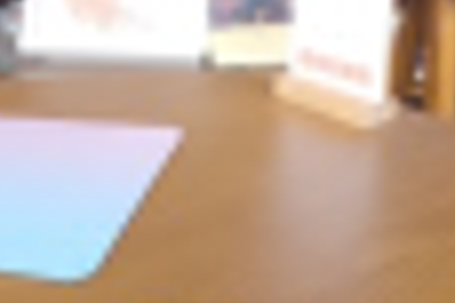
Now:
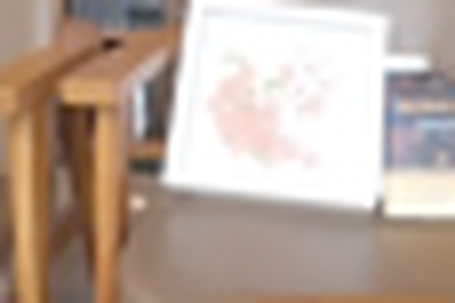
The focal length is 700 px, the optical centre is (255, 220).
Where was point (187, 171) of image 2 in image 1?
[40, 39]
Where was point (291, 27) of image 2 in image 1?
out of view
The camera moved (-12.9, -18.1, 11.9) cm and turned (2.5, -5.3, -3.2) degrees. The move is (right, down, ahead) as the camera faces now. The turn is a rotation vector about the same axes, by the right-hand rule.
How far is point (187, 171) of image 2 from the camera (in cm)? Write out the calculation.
Same point in image 1: (40, 39)
Lens distortion: too large to triangulate
Depth by eye ≈ 93.8 cm
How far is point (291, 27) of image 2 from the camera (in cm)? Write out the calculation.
Same point in image 1: out of view, so can't triangulate
Depth by eye ≈ 96.1 cm
